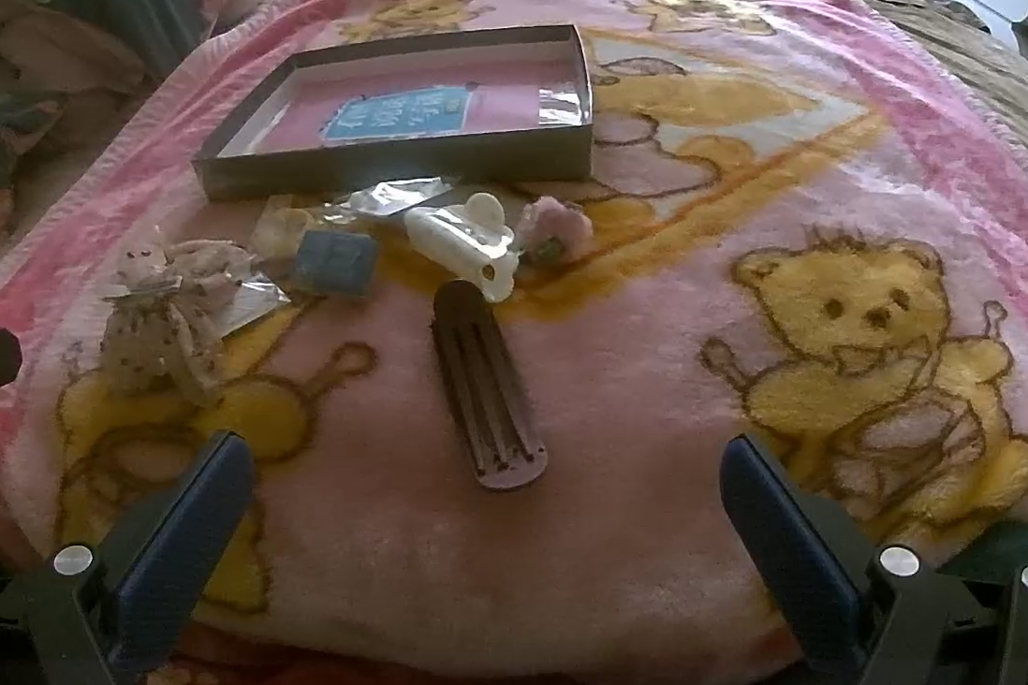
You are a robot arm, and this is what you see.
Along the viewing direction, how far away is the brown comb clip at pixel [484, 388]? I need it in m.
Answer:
Roughly 0.248 metres.
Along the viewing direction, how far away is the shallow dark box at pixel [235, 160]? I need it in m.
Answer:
Roughly 0.390 metres.
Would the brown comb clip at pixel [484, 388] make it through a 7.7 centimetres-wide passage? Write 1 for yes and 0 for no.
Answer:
1
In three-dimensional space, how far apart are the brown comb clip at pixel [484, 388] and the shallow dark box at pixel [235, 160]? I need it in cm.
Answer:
Estimated: 26.9 centimetres.
